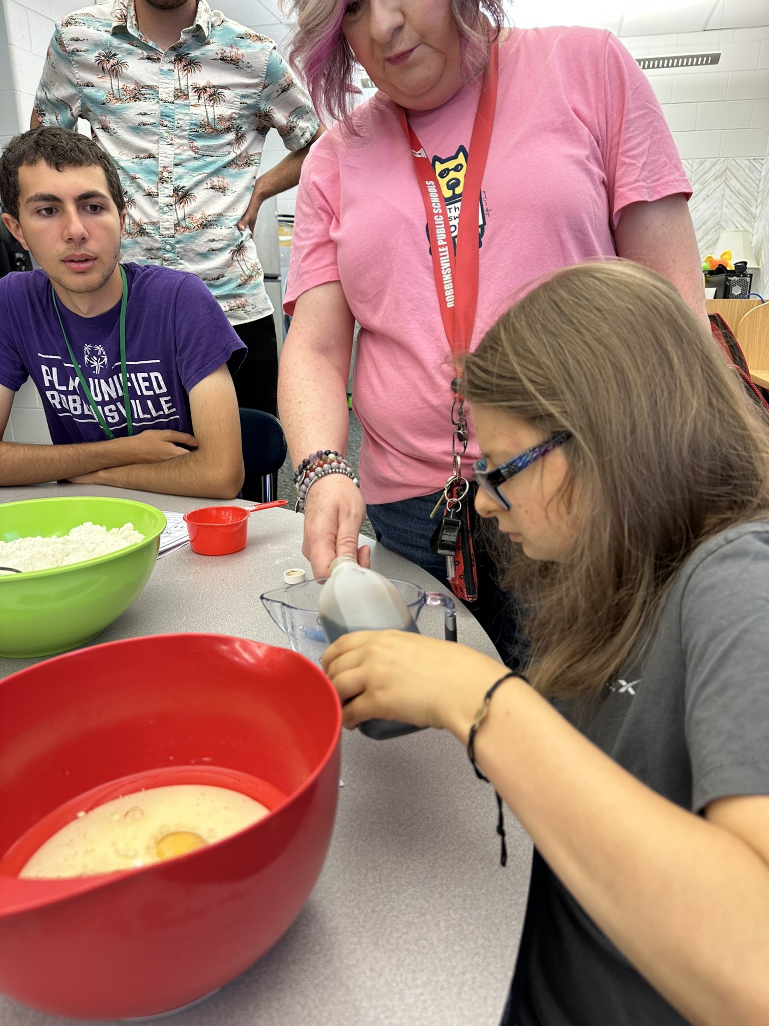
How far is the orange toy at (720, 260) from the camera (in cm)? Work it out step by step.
Edge pixels: (702, 264), (731, 260)
True span ≈ 20.4 cm
Span in pixels = √((731 − 702)² + (264 − 260)²) = 29 px
Focal length ≈ 720 px
Depth = focal length × true span / span in pixels = 720 × 20.4 / 29 = 506.5 cm
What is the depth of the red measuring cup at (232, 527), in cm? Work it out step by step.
Edge pixels: (184, 514), (286, 504)
True span ≈ 16.1 cm
Span in pixels = √((286 − 184)² + (514 − 504)²) = 102 px
Depth = focal length × true span / span in pixels = 720 × 16.1 / 102 = 113.6 cm
